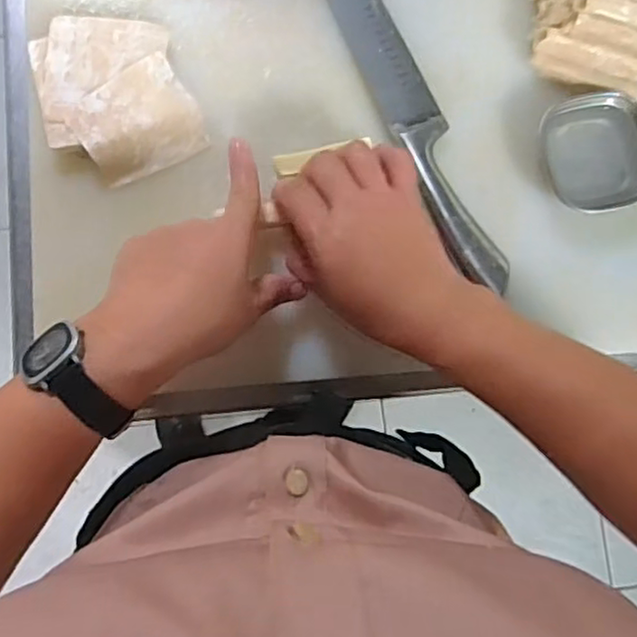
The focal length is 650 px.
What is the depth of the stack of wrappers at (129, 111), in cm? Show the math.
Endpoints: (38, 102), (197, 102)
Physical span: about 10.5 cm
Span in the image = 197 - 38 = 159 px
Depth = focal length * physical span / span in the image = 650 * 10.5 / 159 = 42.9 cm
